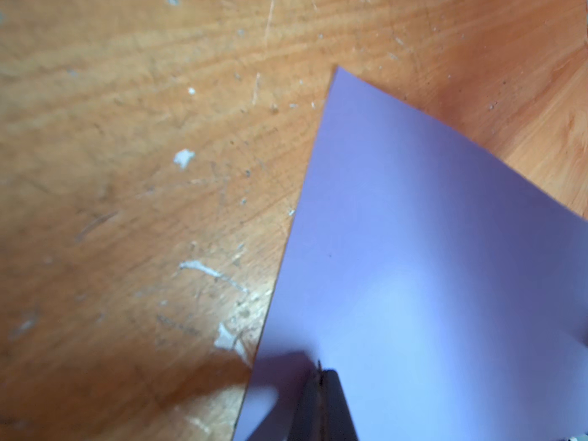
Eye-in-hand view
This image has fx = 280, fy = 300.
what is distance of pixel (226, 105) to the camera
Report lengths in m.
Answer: 0.079
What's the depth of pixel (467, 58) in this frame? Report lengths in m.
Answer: 0.150
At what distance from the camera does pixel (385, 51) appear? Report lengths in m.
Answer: 0.113
